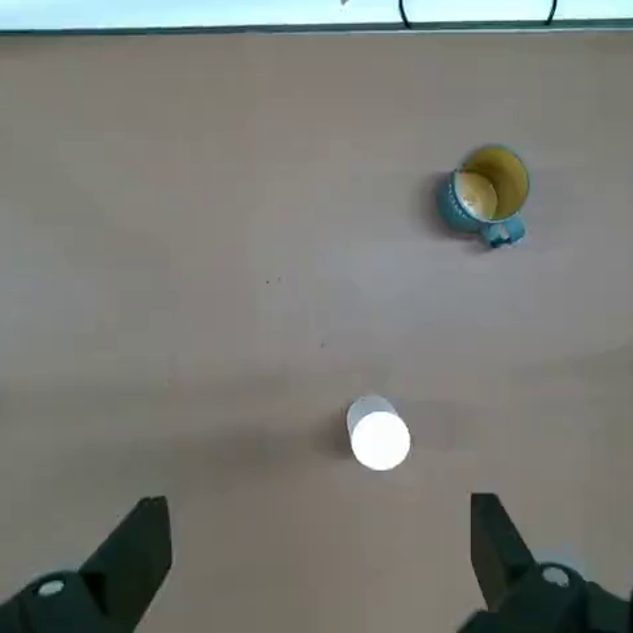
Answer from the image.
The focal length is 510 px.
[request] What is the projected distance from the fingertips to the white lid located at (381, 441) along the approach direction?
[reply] 0.326 m.
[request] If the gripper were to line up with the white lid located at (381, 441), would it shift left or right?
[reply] Right.
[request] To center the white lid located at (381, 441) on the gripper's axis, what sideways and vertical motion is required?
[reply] 0.035 m right, 0.101 m down.
